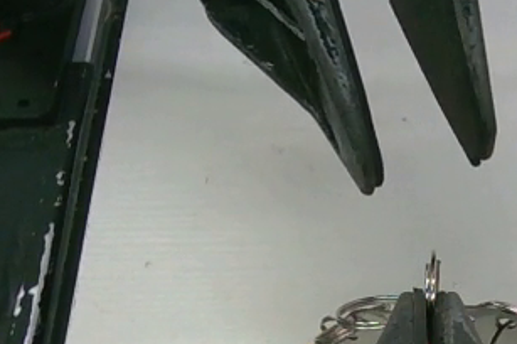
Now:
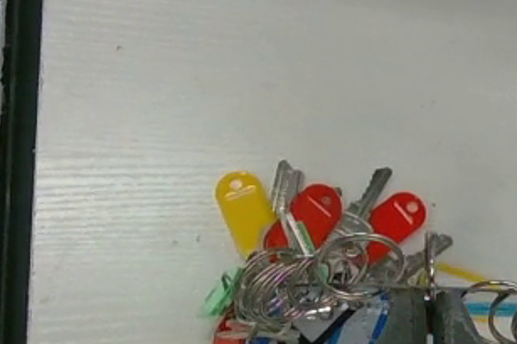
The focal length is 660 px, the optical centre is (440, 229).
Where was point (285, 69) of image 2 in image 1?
[303, 268]
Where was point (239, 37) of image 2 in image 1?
[260, 243]
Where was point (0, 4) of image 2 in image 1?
[48, 236]
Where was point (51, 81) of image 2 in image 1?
[83, 301]
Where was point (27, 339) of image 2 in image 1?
out of view
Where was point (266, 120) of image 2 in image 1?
[284, 318]
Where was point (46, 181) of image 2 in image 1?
out of view
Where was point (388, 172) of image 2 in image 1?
out of view
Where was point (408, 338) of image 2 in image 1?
on the gripper
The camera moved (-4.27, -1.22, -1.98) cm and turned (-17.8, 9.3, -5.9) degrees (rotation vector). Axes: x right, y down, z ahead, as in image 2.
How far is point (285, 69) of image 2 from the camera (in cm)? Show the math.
Same point in image 1: (303, 268)
Lens distortion: small
Without the rotation = (303, 268) rotated by (17.8, -9.3, 5.9) degrees = (186, 34)
Parallax in x = 186 - 285 = -99 px
Pixels from centre = 186 - 440 = -254 px
Depth = (focal length * move right - pixels from centre * move ahead) / parallax = (660 * (-4.27) - (-254) * (-1.98)) / (-99) = (-2818.2 - 502.92) / (-99) = -3321.12 / (-99) = 33.5 cm
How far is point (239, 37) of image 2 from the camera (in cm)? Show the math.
Same point in image 1: (260, 243)
Lens distortion: small
Without the rotation = (260, 243) rotated by (17.8, -9.3, 5.9) degrees = (136, -1)
Parallax in x = 136 - 239 = -103 px
Pixels from centre = 136 - 440 = -304 px
Depth = (focal length * move right - pixels from centre * move ahead) / parallax = (660 * (-4.27) - (-304) * (-1.98)) / (-103) = (-2818.2 - 601.92) / (-103) = -3420.12 / (-103) = 33.2 cm
